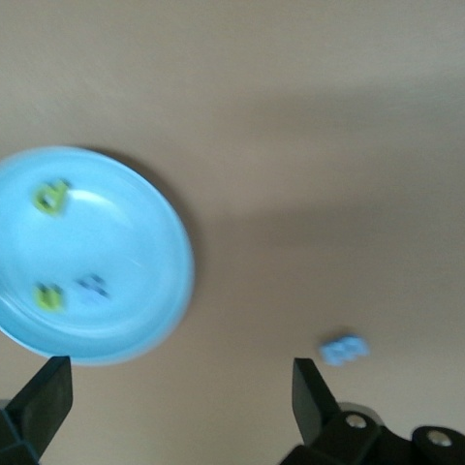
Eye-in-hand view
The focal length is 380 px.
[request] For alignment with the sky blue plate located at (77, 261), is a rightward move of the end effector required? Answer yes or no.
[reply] no
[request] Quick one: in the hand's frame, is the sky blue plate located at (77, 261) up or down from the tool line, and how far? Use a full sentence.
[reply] In the gripper frame, the vertical correction needed to align with the sky blue plate located at (77, 261) is 2.4cm up.
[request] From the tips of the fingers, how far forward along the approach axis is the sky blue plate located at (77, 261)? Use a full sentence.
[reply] Ignoring sideways offset, the sky blue plate located at (77, 261) is ahead of the fingertips along the gripper's axis by 18.4cm.
